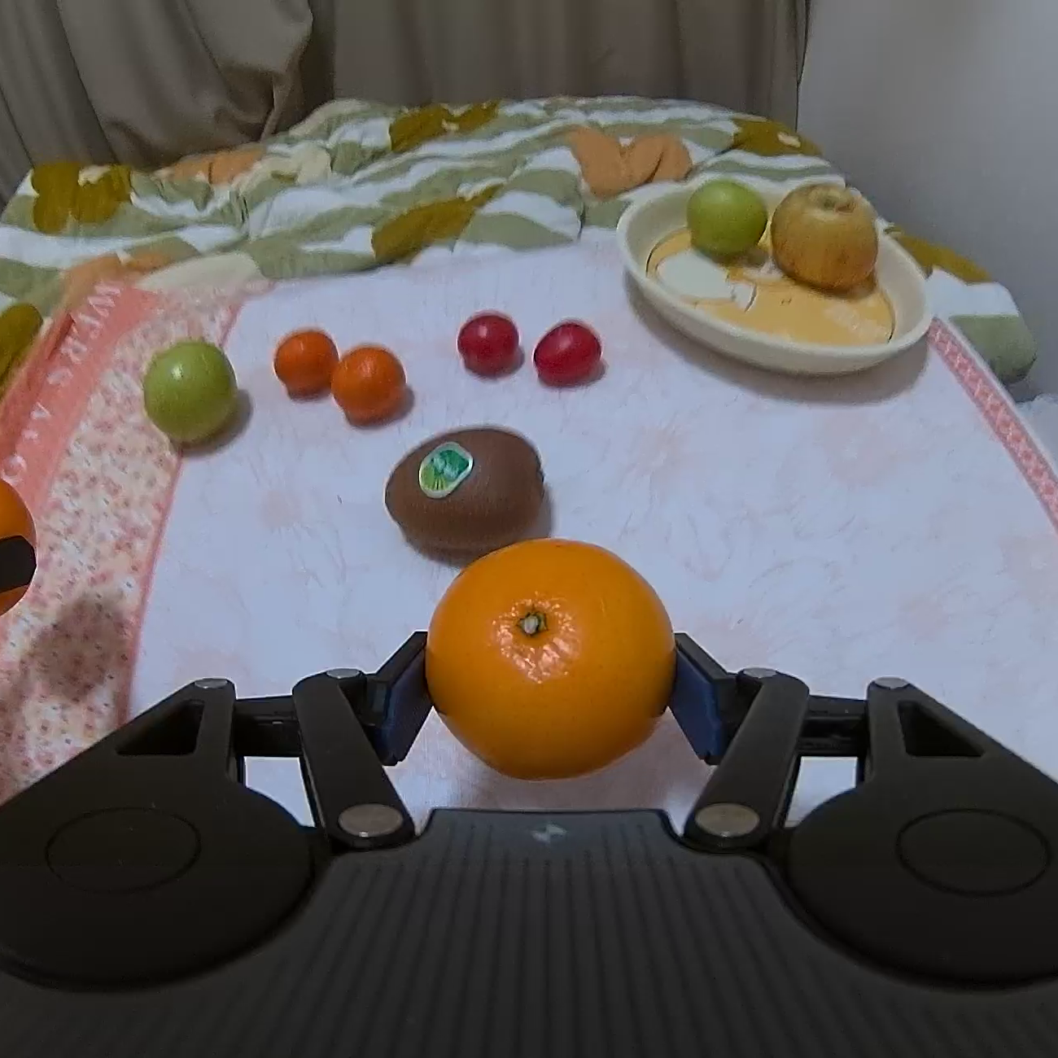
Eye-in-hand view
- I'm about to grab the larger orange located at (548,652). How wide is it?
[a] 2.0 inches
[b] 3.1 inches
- a
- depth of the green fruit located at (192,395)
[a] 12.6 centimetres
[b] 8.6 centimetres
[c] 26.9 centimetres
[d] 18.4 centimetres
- c
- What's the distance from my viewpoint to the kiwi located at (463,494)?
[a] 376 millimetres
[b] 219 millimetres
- b
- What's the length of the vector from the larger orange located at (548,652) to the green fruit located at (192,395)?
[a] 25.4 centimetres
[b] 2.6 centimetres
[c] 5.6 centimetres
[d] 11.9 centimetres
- a
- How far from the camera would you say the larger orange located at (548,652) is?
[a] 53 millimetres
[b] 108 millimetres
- b
